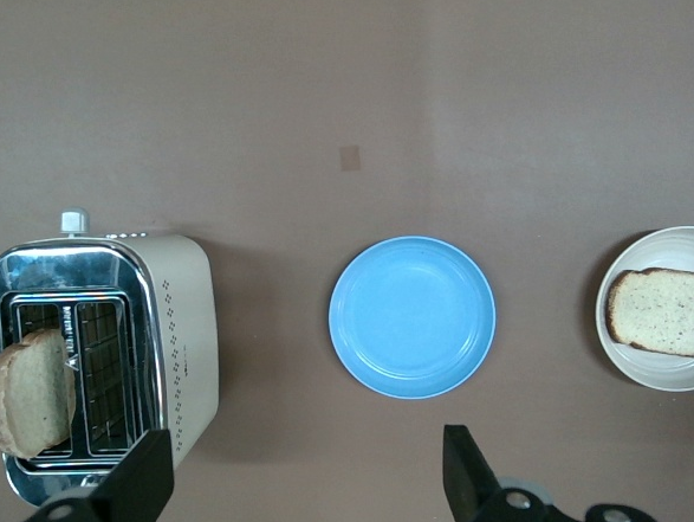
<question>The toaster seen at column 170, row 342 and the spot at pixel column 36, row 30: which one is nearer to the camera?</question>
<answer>toaster seen at column 170, row 342</answer>
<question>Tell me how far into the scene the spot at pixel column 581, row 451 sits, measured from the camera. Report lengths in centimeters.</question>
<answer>58.2</answer>
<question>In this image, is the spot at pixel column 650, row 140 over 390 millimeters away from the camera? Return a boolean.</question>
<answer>true</answer>
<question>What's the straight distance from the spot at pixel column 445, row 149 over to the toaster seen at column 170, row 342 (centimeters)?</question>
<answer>37.5</answer>
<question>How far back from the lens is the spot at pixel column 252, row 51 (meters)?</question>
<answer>0.548</answer>
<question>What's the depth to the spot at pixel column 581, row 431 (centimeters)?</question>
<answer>58.0</answer>
